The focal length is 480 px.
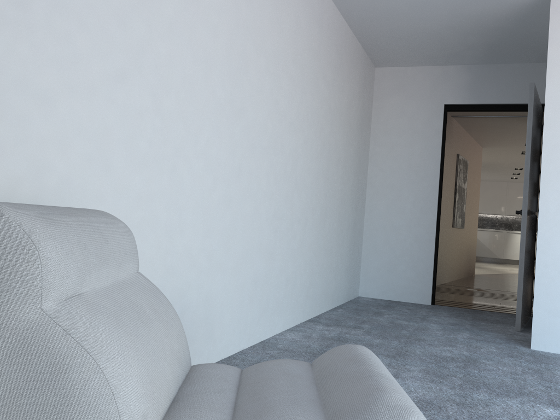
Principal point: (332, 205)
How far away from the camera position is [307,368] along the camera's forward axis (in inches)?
50.2

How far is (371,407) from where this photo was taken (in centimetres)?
92

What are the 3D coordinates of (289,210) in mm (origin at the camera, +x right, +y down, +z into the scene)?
(-290, 34, 3217)

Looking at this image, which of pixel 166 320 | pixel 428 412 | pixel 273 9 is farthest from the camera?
pixel 273 9

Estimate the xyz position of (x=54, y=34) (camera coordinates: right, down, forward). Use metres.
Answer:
(-0.83, -0.51, 1.43)

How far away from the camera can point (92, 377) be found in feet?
2.62

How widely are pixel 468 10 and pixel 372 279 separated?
9.08 feet

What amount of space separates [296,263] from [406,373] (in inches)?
47.4

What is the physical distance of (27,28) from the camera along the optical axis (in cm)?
135

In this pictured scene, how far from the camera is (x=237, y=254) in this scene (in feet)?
8.45

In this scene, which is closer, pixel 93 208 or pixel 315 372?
pixel 315 372

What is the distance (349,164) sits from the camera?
4536 mm

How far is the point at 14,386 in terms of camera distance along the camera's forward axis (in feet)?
2.54

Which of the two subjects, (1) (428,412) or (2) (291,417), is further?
(1) (428,412)

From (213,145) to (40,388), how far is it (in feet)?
5.32

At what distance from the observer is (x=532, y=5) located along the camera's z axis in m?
3.63

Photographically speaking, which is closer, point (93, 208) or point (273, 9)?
point (93, 208)

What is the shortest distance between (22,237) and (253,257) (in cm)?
197

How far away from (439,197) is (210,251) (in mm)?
3197

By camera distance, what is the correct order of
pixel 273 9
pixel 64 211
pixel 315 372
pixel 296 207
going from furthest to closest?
pixel 296 207 → pixel 273 9 → pixel 315 372 → pixel 64 211

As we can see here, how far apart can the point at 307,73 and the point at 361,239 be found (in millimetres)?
2238

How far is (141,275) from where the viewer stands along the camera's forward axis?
127 cm

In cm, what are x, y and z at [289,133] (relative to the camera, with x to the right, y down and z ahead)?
(-29, -47, 313)
